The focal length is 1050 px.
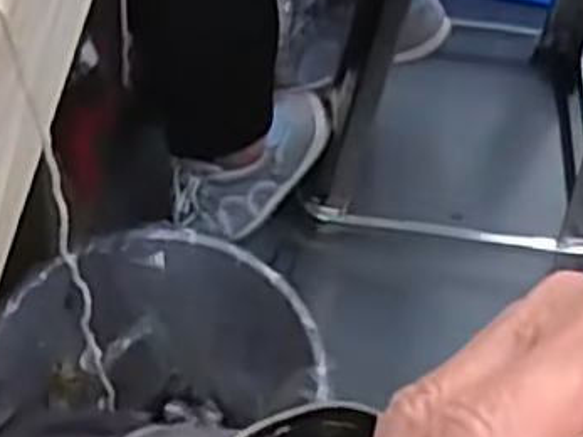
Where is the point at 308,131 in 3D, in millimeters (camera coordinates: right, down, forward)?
(16, -83, 996)

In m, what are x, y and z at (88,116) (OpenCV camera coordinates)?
(-0.145, -0.073, 0.741)

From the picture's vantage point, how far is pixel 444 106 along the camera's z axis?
1270 millimetres

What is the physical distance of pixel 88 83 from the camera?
71.4 cm

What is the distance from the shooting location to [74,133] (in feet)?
2.46

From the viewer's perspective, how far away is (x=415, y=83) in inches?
48.68

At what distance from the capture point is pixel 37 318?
31.58 inches

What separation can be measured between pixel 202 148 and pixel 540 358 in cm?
76.3

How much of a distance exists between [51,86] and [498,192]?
1014mm

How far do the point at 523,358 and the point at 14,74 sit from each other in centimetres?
23.9

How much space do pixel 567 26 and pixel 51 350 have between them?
2.442ft

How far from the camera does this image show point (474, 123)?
1302 millimetres

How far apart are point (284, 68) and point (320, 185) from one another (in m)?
0.16

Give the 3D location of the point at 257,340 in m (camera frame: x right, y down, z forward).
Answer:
(-0.029, 0.104, 0.908)

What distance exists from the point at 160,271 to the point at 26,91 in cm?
45.0

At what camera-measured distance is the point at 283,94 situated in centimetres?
97.6

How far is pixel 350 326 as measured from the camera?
1.15 metres

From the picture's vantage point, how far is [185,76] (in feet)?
2.90
